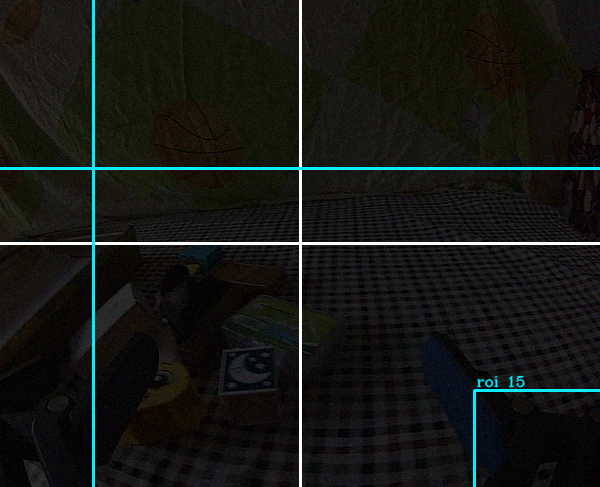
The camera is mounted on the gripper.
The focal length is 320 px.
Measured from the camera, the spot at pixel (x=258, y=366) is 16.9 cm away.
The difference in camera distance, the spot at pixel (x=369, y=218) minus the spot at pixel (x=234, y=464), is 31.4 cm.
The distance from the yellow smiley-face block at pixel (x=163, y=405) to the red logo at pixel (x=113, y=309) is 9.7 cm.
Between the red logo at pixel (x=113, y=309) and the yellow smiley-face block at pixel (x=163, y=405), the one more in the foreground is the yellow smiley-face block.
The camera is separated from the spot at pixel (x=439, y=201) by 48.1 cm.
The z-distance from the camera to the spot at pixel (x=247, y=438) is 15.3 cm.
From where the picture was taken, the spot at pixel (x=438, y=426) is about 14.6 cm away.
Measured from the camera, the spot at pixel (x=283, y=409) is 17.3 cm away.
